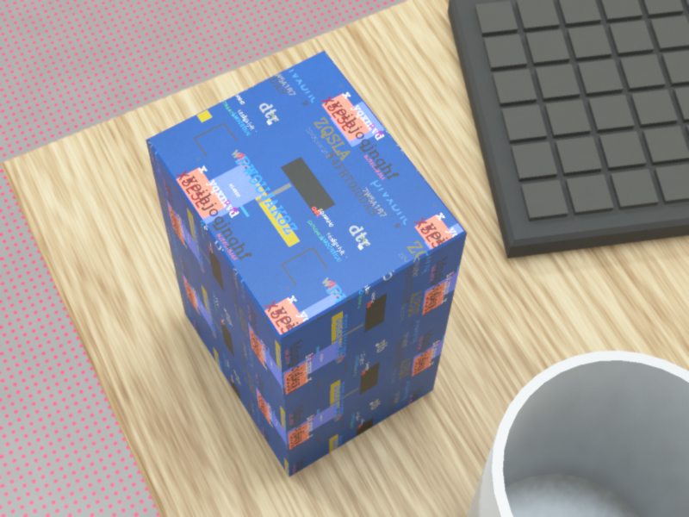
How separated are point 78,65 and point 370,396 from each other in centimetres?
114.1

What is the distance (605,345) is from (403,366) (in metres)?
0.100

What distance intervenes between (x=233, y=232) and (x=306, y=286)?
0.093 feet

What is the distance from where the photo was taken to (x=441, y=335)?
17.04 inches

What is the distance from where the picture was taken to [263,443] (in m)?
0.470

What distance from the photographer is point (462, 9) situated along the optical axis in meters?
0.553

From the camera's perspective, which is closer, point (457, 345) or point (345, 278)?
point (345, 278)

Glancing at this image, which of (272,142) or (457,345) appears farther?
(457,345)

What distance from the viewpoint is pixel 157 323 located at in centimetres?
49.3

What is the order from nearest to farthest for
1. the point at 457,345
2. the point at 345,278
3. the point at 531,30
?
1. the point at 345,278
2. the point at 457,345
3. the point at 531,30

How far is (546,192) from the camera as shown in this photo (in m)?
0.505

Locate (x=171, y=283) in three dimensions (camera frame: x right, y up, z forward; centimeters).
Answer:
(-7.0, -1.0, 50.1)

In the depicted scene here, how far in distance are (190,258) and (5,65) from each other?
3.804 feet

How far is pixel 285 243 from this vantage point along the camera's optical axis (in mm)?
366

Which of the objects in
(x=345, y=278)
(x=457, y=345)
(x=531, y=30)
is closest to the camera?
(x=345, y=278)

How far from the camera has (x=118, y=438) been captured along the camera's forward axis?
1274 millimetres

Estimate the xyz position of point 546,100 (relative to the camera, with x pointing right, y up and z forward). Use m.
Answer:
(0.087, 0.068, 0.529)

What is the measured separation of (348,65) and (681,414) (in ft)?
0.795

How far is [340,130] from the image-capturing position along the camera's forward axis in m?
0.385

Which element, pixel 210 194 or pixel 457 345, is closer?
pixel 210 194

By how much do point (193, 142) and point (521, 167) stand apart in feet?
0.577

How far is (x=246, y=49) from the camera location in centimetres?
151.2

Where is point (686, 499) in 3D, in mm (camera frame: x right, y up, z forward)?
(114, -80, 408)
